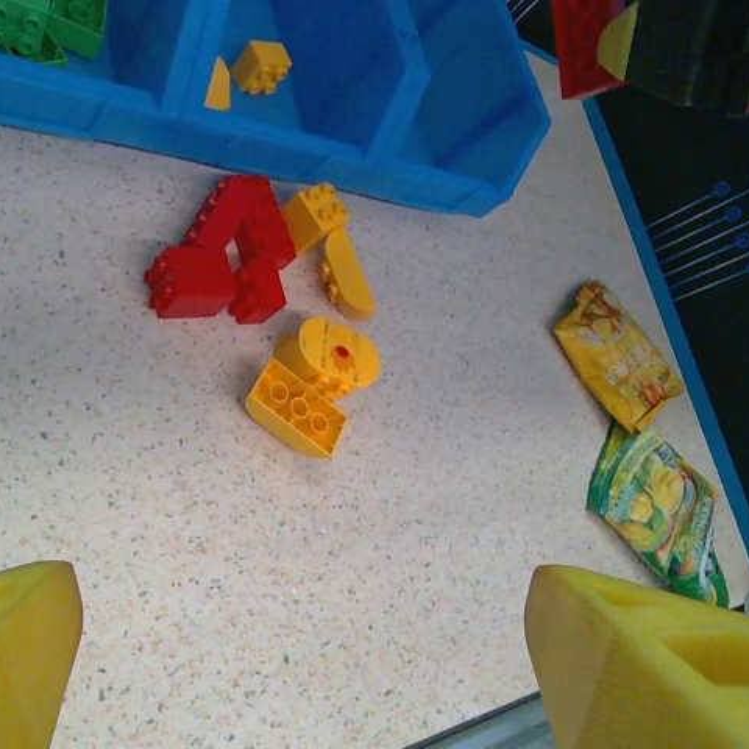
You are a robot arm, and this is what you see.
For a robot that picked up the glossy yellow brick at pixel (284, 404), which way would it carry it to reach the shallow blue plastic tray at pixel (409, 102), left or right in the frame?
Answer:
right
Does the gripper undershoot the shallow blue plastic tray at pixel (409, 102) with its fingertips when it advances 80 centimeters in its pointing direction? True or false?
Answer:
False
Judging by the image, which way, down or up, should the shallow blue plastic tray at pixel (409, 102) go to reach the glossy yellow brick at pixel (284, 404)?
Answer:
down
